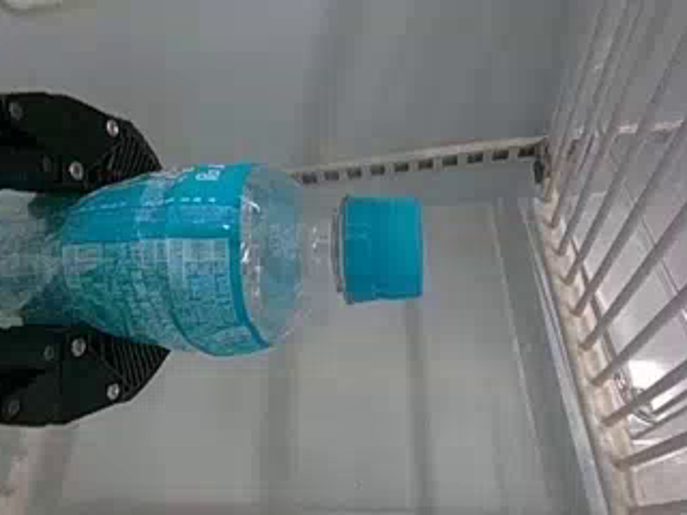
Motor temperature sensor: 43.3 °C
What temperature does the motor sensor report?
43.3 °C
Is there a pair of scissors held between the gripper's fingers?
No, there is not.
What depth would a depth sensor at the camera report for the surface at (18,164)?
4.2 inches
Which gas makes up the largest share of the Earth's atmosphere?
Nitrogen makes up the largest share of the Earth's atmosphere.
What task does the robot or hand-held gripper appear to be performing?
It appears to be grasping a plastic bottle in order to pick it up or put it down.
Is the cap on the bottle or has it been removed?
The cap is on.
